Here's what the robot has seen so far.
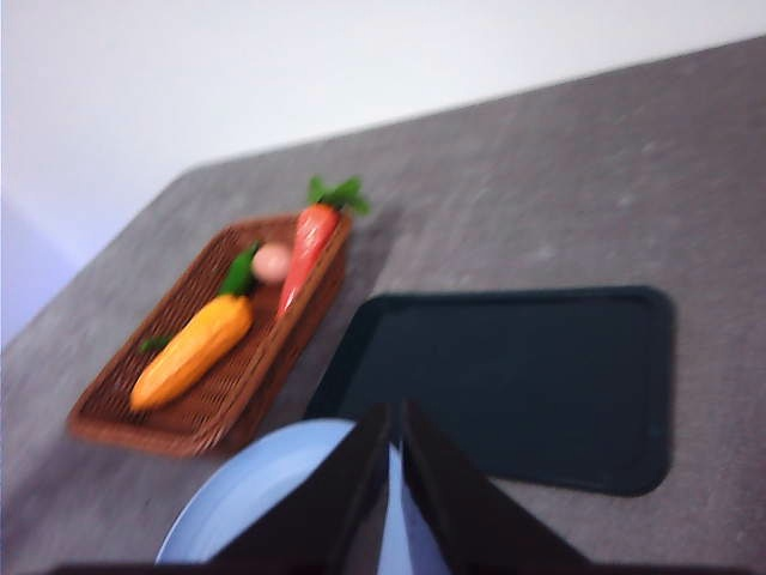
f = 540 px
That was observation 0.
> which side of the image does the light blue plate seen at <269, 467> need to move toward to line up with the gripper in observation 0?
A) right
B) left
A) right
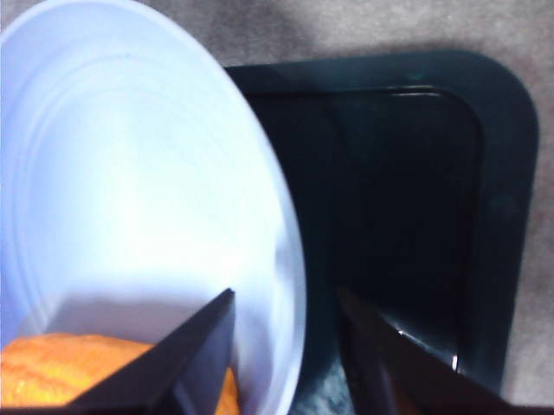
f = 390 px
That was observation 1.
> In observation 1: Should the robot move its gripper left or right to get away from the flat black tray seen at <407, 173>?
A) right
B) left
B) left
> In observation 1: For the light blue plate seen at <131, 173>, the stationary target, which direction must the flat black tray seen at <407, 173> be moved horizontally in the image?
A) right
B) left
B) left
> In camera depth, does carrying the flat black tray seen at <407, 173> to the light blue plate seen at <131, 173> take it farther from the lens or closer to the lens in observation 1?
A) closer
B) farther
B) farther
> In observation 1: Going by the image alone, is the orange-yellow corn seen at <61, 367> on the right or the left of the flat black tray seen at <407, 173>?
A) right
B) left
B) left
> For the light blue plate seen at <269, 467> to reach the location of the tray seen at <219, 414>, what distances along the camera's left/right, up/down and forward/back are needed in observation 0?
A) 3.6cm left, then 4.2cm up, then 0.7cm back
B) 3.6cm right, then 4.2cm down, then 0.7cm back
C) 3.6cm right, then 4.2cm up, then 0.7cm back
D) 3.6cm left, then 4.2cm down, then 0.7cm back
A) 3.6cm left, then 4.2cm up, then 0.7cm back
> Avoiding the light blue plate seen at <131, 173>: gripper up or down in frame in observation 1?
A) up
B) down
B) down
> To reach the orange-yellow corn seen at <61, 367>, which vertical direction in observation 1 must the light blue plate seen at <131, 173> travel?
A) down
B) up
A) down
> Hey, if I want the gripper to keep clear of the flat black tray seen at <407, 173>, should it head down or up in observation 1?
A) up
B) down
B) down
